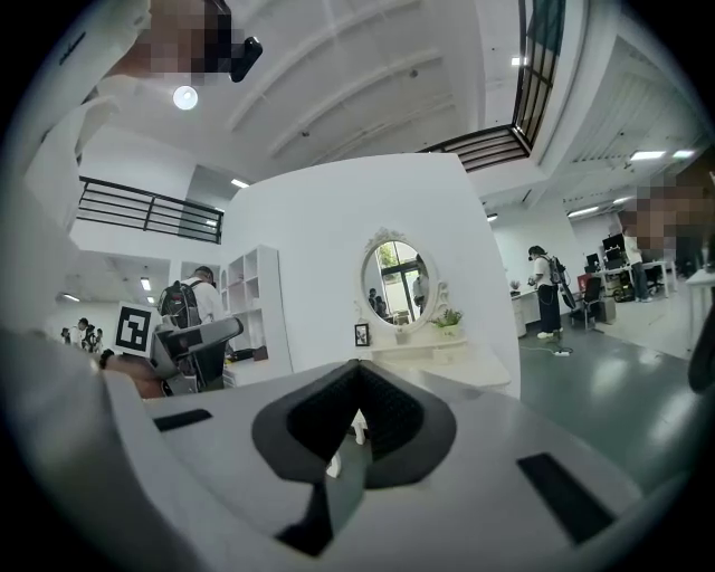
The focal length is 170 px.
[INFO] the table seen at (447, 359) compared to the spot at (248, 151), nearer: The table seen at (447, 359).
[INFO] the spot at (349, 193) or the spot at (365, 141) in front: The spot at (349, 193).
[INFO] depth at the spot at (333, 126): 3.7 m.
